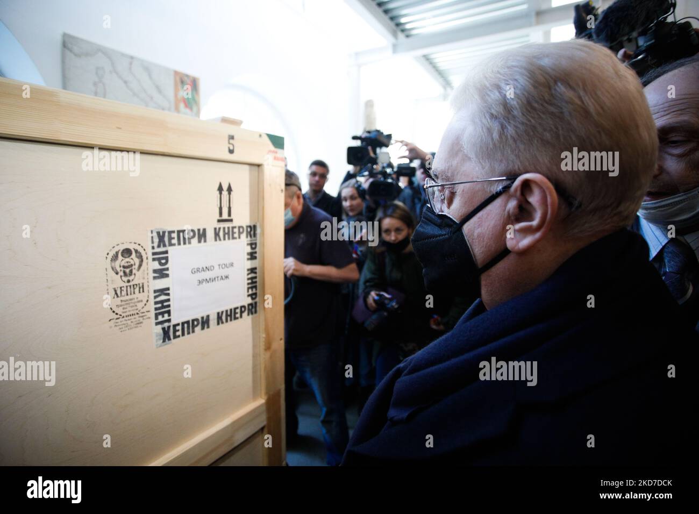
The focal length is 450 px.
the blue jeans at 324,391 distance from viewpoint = 6.5 feet.
